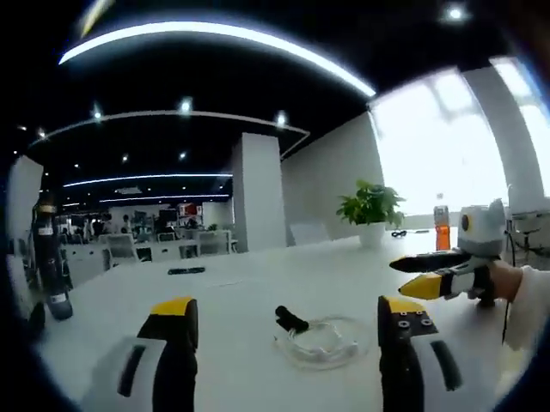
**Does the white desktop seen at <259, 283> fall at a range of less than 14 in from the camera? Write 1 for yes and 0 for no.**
0

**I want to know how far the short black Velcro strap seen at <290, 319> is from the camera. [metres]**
Its depth is about 0.248 m.

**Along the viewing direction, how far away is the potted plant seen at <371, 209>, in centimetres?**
Somewhere near 78.2 cm.

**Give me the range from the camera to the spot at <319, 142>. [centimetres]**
Its depth is about 300.1 cm.

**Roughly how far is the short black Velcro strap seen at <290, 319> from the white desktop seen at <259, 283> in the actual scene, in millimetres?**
Around 231 mm.

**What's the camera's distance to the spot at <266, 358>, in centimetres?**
16.1 cm.

